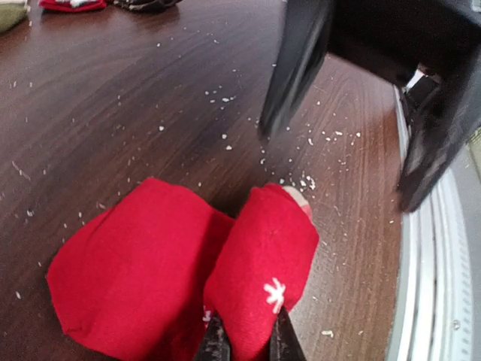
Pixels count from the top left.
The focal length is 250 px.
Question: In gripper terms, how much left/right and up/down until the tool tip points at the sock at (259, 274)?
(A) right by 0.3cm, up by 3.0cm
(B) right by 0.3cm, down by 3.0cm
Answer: A

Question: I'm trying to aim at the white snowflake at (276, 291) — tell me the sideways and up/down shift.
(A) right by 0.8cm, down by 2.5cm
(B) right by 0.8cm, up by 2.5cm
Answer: B

